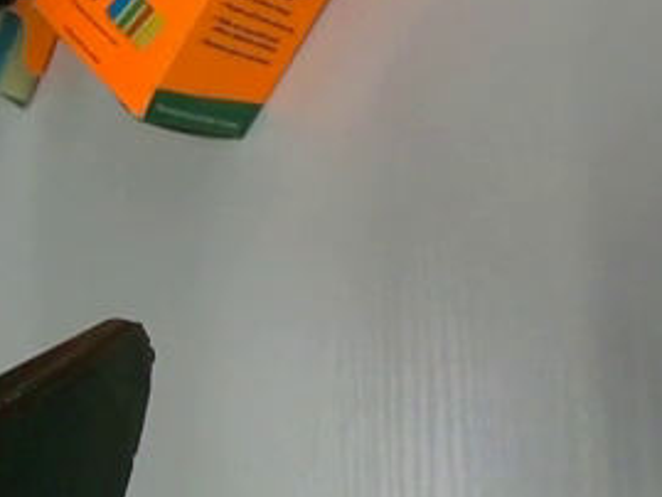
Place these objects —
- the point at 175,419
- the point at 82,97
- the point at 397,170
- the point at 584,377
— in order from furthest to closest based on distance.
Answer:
the point at 82,97 → the point at 175,419 → the point at 397,170 → the point at 584,377

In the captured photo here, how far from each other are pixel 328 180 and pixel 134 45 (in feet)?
0.23

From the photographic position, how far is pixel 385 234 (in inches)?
11.49

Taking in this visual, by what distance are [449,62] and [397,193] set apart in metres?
0.04

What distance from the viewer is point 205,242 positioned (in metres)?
0.34

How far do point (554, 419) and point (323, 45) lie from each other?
0.14 m

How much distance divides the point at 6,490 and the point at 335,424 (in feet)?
0.63

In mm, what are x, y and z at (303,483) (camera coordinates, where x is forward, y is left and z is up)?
(301, 7, -72)

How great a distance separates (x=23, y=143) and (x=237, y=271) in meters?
0.13

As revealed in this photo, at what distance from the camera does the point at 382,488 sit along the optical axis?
0.932ft

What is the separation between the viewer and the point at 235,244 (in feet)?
1.07

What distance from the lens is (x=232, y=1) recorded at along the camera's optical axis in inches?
11.30

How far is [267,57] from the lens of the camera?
0.31 m

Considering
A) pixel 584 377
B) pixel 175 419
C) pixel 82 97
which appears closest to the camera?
pixel 584 377

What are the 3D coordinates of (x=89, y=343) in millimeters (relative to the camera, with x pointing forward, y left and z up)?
(137, 32, -13)

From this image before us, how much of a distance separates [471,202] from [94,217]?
0.519ft

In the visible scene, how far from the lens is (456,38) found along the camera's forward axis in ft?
0.93

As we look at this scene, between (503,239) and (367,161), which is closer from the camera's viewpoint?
(503,239)

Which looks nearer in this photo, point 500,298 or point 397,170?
point 500,298

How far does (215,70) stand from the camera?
0.986ft

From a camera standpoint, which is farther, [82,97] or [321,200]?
[82,97]

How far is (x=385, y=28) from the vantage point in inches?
11.78

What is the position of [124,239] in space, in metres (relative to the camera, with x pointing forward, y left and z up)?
(0.359, 0.073, 0.003)
